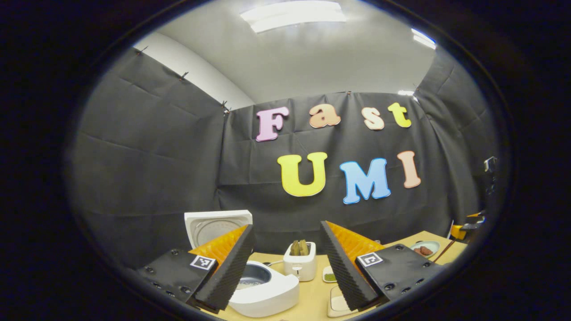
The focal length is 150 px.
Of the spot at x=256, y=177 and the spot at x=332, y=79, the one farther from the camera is the spot at x=332, y=79.
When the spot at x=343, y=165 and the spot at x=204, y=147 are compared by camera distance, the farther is the spot at x=204, y=147.
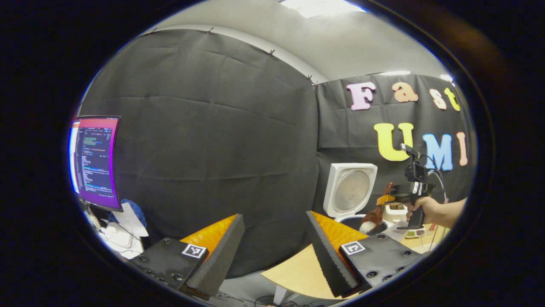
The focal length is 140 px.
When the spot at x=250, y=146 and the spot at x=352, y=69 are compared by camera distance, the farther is the spot at x=352, y=69.
